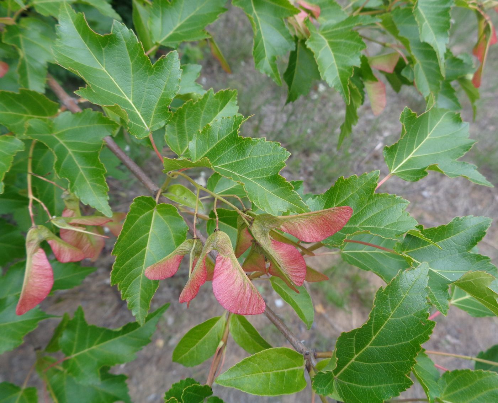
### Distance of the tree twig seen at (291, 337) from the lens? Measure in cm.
about 13.2 cm

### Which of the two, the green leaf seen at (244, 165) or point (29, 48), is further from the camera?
point (29, 48)

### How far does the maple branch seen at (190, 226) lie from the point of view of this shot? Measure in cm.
about 13.5 cm

